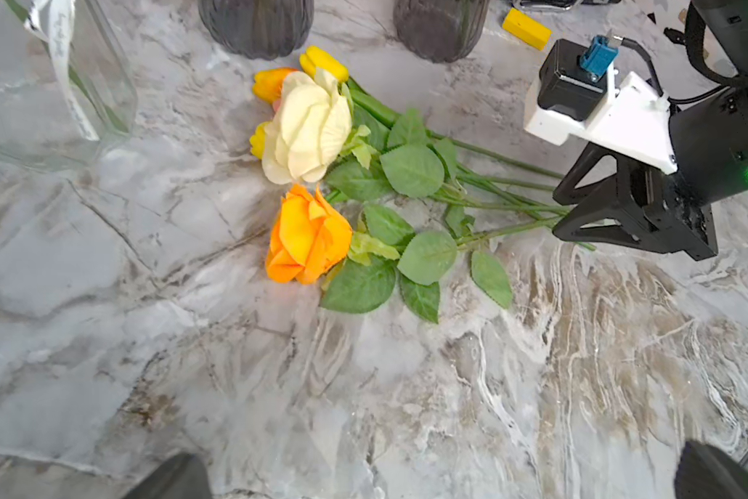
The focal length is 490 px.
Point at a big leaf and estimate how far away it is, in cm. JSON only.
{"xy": [431, 253], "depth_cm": 38.4}
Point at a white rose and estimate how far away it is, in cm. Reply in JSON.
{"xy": [309, 129], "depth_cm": 34.8}
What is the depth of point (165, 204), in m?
0.358
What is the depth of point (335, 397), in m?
0.328
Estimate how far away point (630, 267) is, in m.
0.477
